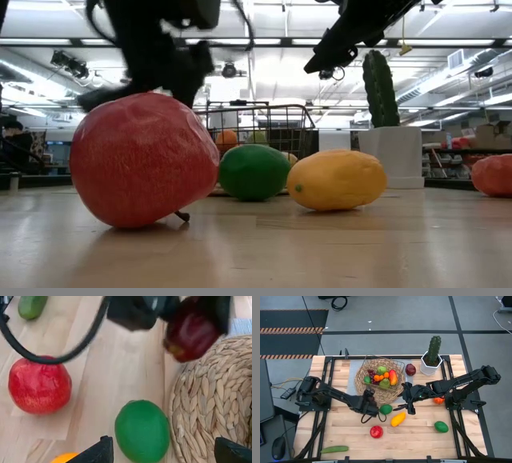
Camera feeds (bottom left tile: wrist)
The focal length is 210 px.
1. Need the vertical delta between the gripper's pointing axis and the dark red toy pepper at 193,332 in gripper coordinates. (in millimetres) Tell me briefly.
Around 55 mm up, I think.
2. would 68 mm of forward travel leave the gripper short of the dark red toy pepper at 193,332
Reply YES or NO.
YES
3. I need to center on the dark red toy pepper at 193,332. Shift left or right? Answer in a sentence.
I'm going with right.
